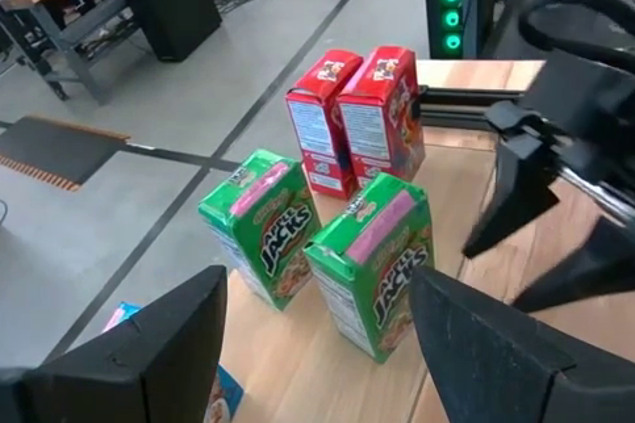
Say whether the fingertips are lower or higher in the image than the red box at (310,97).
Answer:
lower
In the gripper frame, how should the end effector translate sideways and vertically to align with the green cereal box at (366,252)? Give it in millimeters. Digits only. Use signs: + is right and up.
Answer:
[36, -51]
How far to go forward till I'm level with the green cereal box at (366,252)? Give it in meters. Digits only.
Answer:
0.127
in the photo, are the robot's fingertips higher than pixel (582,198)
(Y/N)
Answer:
N
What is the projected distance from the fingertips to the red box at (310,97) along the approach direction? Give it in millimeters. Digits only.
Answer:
270
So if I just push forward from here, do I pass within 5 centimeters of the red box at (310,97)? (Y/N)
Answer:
Y
